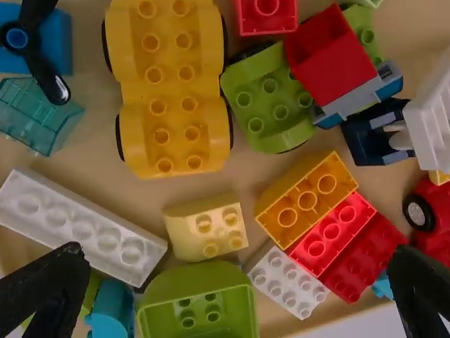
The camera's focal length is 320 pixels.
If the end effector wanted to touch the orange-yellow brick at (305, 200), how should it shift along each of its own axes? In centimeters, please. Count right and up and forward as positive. +4.5, -4.8, +9.8
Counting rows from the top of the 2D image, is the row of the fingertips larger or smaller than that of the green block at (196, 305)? Smaller
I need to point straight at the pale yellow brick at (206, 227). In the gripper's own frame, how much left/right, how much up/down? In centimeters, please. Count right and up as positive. -1.8, -5.7
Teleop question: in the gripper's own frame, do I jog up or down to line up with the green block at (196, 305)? down
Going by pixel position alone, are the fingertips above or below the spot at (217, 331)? Above
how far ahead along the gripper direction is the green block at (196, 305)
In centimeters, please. 6.8
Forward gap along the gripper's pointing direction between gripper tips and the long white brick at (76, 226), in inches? 2.9
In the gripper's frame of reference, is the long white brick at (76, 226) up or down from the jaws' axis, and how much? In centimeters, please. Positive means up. -4.8
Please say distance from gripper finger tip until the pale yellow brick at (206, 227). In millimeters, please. 102
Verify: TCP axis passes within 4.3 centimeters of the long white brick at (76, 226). No
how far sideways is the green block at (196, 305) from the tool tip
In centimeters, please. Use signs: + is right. -2.6
